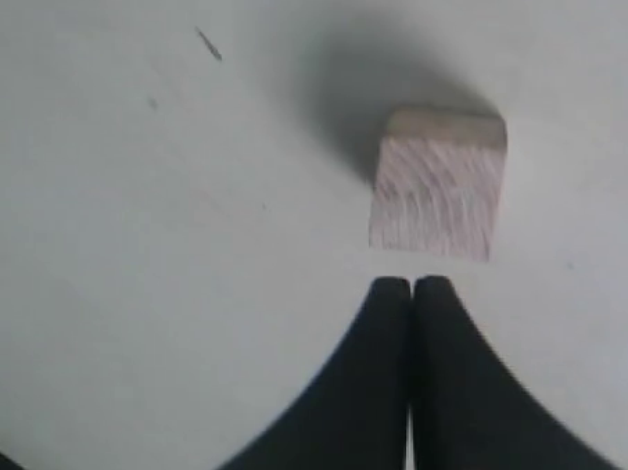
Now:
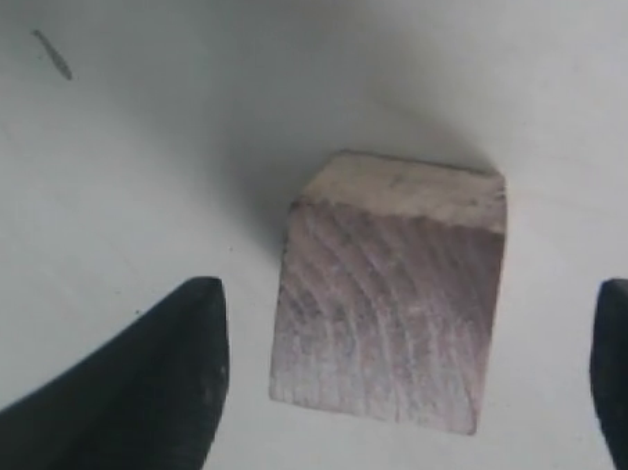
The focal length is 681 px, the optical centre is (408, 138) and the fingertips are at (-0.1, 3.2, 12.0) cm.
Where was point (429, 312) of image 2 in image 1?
[462, 194]
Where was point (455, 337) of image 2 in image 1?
[477, 208]
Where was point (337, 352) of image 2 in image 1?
[409, 217]
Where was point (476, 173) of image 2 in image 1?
[487, 118]
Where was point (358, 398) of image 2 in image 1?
[421, 243]
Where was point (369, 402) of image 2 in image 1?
[427, 245]
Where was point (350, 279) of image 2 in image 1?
[416, 176]
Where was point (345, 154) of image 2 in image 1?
[406, 106]
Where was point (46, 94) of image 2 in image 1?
[206, 72]
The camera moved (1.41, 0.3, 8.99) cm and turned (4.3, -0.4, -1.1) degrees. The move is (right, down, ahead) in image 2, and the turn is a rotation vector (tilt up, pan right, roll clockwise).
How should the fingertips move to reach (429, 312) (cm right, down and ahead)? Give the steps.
Match in image 1: (462, 194)
Lens distortion: small
Corrected for the turn = (462, 194) rotated by (-4.3, 0.4, 1.1) degrees = (466, 247)
Disparity in y = 247 - 312 = -65 px
Pixels from centre = 247 - 138 = 109 px
Depth = (focal length * move down - pixels from centre * move ahead) / disparity = (681 * 0.3 - 109 * 8.99) / (-65) = (204.3 - 979.91) / (-65) = -775.61 / (-65) = 11.9 cm
Right of the camera = (x - centre x) * depth / focal length = (429 - 408) * 11.9 / 681 = 0.4 cm
Down from the camera = (y - centre y) * depth / focal length = (312 - 138) * 11.9 / 681 = 3.0 cm
From the fingertips = (right, down, depth) - fingertips = (0.4, 3.0, 11.9) - (-0.1, 3.2, 12.0) = (0.5, -0.2, -0.1) cm
Between the fingers? yes
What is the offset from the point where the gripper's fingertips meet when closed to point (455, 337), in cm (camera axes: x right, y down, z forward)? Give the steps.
Match in image 1: (477, 208)
Lens distortion: small
Corrected for the turn = (477, 208) rotated by (-4.3, 0.4, 1.1) degrees = (481, 262)
Disparity in y = 262 - 337 = -75 px
Pixels from centre = 262 - 138 = 124 px
Depth = (focal length * move down - pixels from centre * move ahead) / disparity = (681 * 0.3 - 124 * 8.99) / (-75) = (204.3 - 1114.76) / (-75) = -910.46 / (-75) = 12.1 cm
Right of the camera = (x - centre x) * depth / focal length = (455 - 408) * 12.1 / 681 = 0.8 cm
Down from the camera = (y - centre y) * depth / focal length = (337 - 138) * 12.1 / 681 = 3.5 cm
From the fingertips = (right, down, depth) - fingertips = (0.8, 3.5, 12.1) - (-0.1, 3.2, 12.0) = (0.9, 0.3, 0.1) cm
Between the fingers? yes
